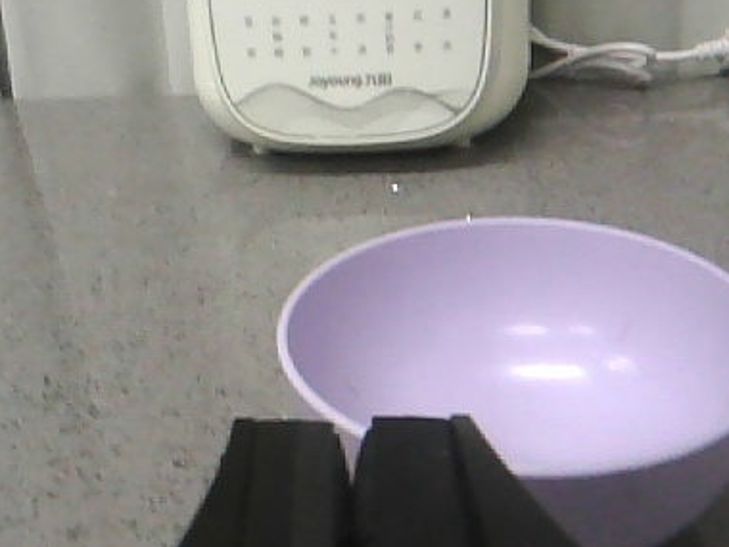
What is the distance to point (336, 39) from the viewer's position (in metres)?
0.497

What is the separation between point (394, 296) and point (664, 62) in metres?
0.423

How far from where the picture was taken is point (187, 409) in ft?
1.105

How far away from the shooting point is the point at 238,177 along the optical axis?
1.780ft

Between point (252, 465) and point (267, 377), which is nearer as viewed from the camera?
point (252, 465)

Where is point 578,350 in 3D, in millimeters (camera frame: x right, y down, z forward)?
(69, 25, 310)

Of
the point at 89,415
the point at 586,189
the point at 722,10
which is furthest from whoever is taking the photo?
the point at 722,10

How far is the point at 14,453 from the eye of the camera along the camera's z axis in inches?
12.59

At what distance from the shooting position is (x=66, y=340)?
0.386 metres

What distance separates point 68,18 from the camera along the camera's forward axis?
0.698 metres

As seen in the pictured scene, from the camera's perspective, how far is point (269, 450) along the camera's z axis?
0.103 metres

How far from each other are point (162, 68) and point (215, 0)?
9.19 inches

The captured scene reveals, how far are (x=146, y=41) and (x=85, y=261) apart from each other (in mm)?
310

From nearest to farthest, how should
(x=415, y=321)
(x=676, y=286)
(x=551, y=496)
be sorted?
(x=551, y=496) < (x=676, y=286) < (x=415, y=321)

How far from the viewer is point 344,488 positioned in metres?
0.099

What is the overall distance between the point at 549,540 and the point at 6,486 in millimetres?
256

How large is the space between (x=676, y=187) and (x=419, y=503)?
1.420ft

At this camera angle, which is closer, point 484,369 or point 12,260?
point 484,369

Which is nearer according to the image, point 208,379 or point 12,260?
point 208,379

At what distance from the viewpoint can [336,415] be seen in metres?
0.227

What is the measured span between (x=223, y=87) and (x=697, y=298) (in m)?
0.315

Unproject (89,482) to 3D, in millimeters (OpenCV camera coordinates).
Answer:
(-87, 66, 303)

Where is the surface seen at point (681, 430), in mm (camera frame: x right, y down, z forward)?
(90, 45, 276)
